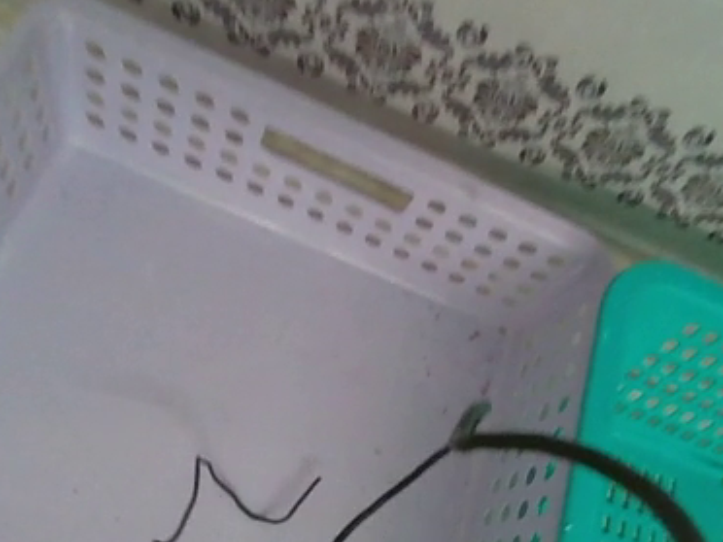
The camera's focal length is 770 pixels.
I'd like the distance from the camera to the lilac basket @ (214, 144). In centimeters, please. 34.1
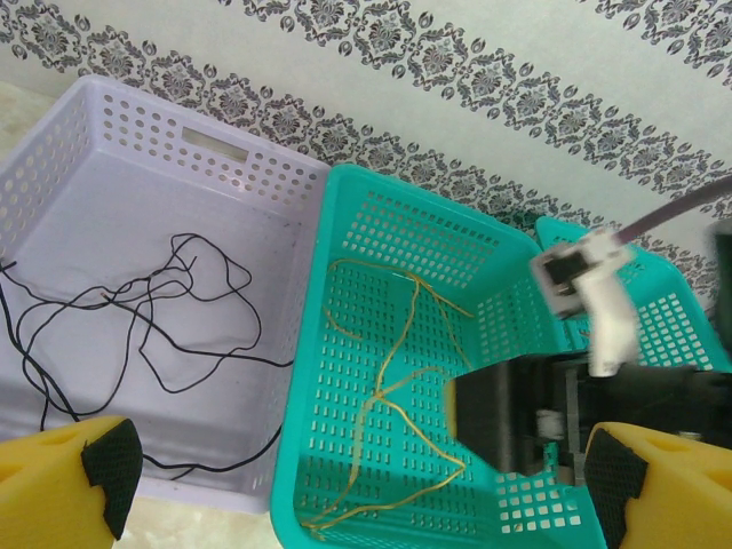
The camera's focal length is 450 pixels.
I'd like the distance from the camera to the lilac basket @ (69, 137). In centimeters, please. 40.7
